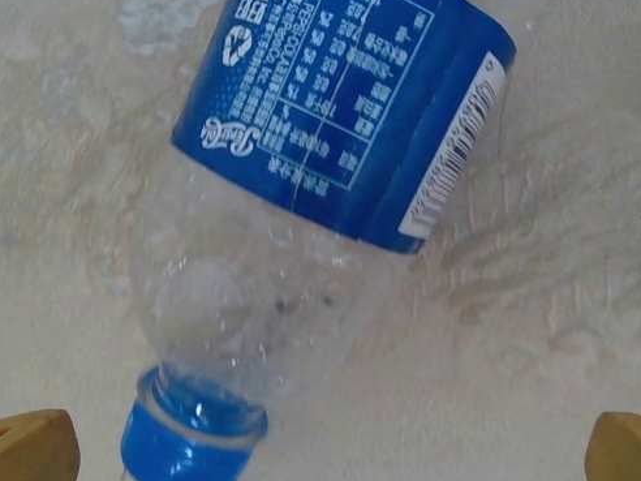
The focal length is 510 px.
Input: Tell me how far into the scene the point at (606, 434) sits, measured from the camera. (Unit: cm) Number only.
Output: 8.6
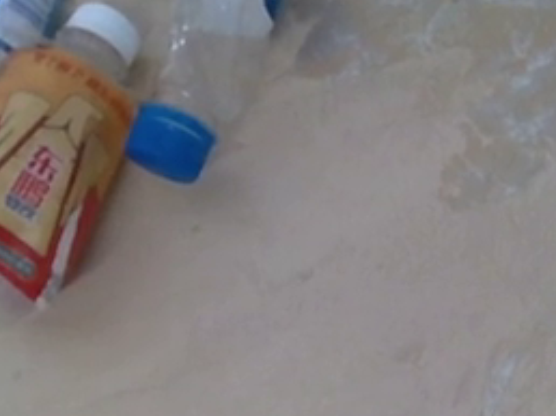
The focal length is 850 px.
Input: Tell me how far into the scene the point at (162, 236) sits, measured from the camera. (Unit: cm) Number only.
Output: 33.8
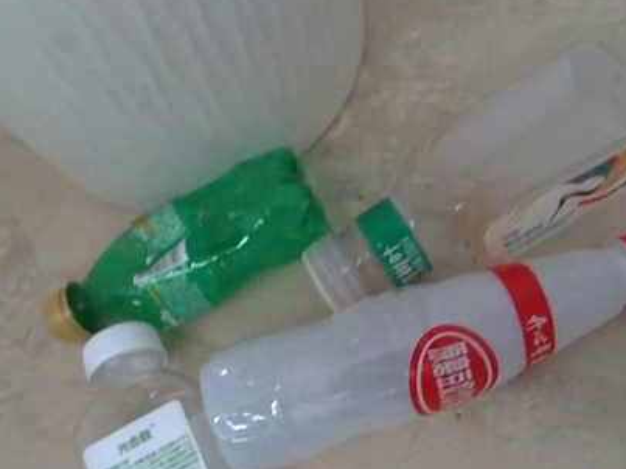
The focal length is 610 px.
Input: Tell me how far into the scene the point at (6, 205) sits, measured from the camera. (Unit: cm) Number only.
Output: 39.6
